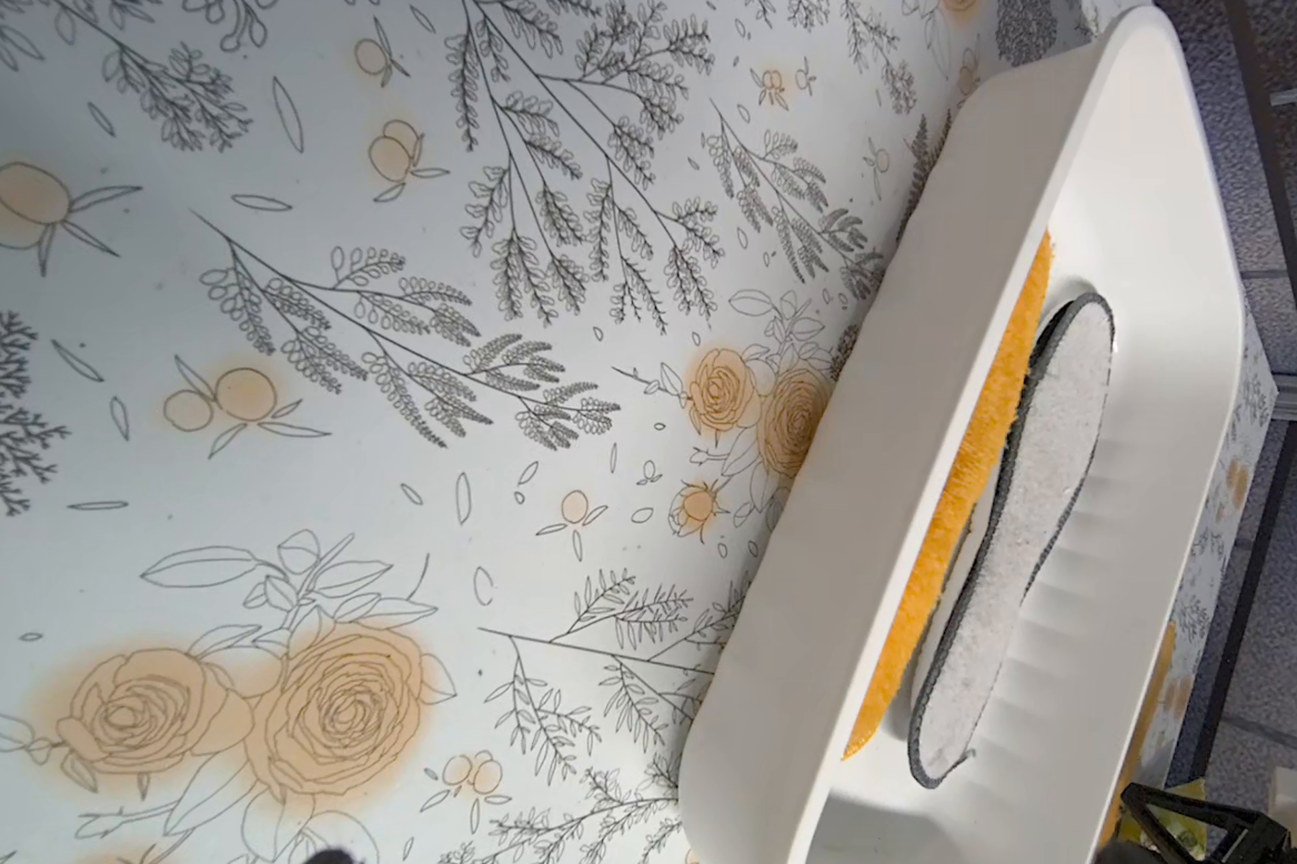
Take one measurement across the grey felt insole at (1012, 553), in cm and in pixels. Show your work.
Real size ≈ 25.1 cm
Opposite edges: (934, 785), (1098, 299)
Size in pixels = √((1098 - 934)² + (785 - 299)²) = 513 px
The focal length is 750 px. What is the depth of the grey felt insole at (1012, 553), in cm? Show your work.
Distance = focal length · real size / size in pixels = 750 · 25.1 / 513 = 36.7 cm
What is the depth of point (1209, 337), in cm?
40.3
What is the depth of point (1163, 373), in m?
0.422
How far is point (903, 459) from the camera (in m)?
0.233
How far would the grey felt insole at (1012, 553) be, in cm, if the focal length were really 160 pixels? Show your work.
Distance = focal length · real size / size in pixels = 160 · 25.1 / 513 = 7.8 cm
